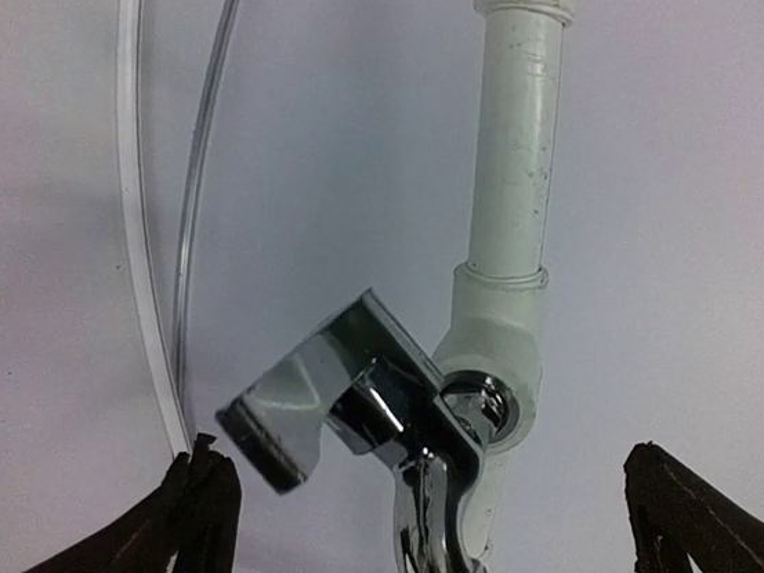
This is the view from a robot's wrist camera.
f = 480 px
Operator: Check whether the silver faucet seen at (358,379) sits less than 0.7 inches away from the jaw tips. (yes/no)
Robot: No
